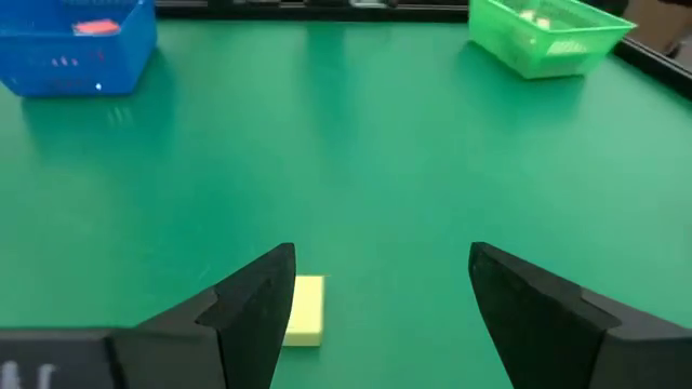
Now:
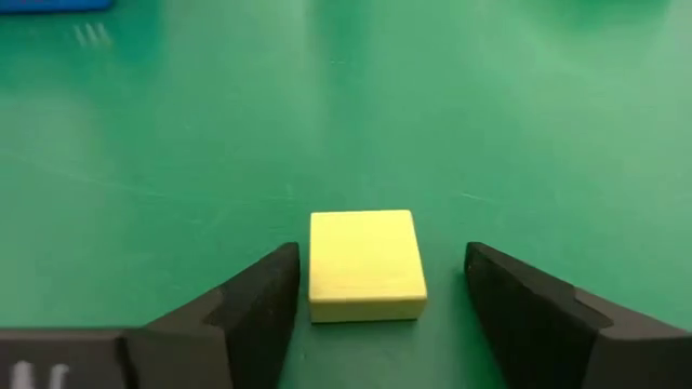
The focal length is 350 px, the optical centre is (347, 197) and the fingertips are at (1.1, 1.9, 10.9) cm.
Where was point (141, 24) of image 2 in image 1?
[157, 105]
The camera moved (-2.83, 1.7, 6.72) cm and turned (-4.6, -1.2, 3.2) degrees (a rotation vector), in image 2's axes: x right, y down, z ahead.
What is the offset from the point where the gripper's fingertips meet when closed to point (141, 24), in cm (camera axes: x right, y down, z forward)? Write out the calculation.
Same point in image 1: (157, 105)
Lens distortion: small
Without the rotation = (157, 105) rotated by (4.6, 1.2, -3.2) degrees = (156, 86)
Disparity in y = 86 - 24 = 62 px
Pixels from centre = 86 - 197 = -111 px
Depth = (focal length * move down - pixels from centre * move ahead) / disparity = (350 * 1.7 - (-111) * 6.72) / 62 = (595 - (-745.92)) / 62 = 1340.92 / 62 = 21.6 cm
Right of the camera: about -12.9 cm
Down from the camera: about -10.8 cm
From the fingertips = (right, down, depth) - fingertips = (-12.9, -10.8, 21.6) - (1.1, 1.9, 10.9) = (-14.0, -12.7, 10.7) cm
If I closed now, would that point be between the fingertips? no
